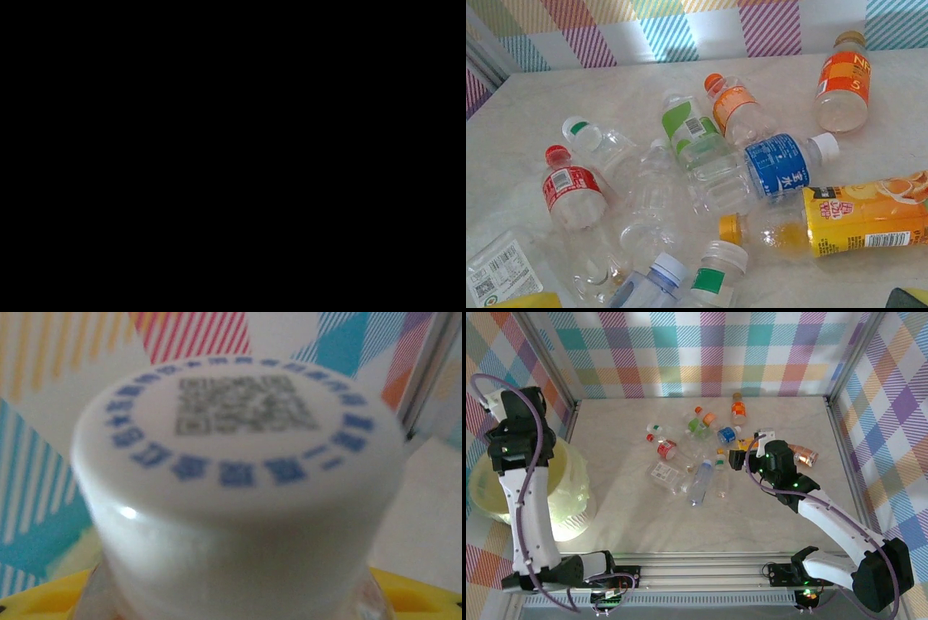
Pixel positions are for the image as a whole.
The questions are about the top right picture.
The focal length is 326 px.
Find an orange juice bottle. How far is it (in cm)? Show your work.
Pixel: (880, 217)
Opposite edges: (850, 185), (856, 248)
Span in pixels = √((856 − 850)² + (248 − 185)²) = 63 px
Actual span ≈ 5.3 cm
Distance from the camera = focal length × actual span ÷ span in pixels = 326 × 5.3 ÷ 63 = 27.4 cm
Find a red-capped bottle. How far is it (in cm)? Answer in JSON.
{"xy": [574, 191], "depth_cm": 36.0}
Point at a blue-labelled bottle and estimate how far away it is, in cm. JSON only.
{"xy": [776, 171], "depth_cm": 30.9}
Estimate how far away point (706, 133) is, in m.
0.363
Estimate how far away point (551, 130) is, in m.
0.551
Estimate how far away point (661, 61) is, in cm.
59.3
